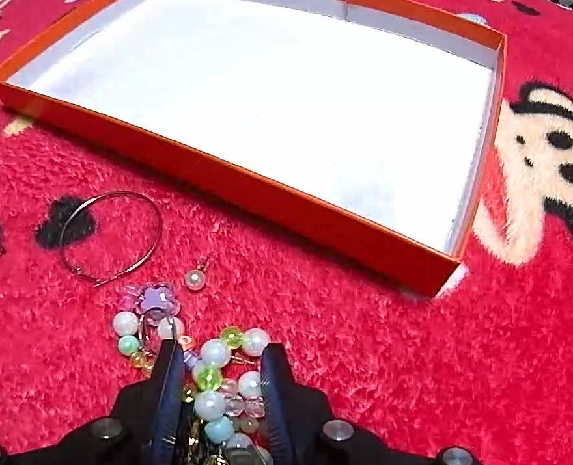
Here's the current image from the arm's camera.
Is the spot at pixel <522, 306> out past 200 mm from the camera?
No

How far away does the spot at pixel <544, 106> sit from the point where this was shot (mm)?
211 mm

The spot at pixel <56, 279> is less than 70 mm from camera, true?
No

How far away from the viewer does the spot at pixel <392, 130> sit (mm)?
195 mm

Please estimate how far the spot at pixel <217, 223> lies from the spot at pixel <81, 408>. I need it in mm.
94 mm

